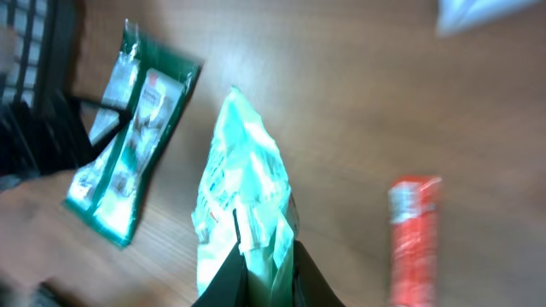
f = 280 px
Query: What depth does the camera see point (83, 43) at? [inches]
Result: I'd say 17.6 in.
Query: what is distance of point (345, 101) to the camera
[inches]
Result: About 11.5 in from the camera.
Query: What's the camera depth reading for point (485, 175)? [inches]
Result: It's 9.7 in away.
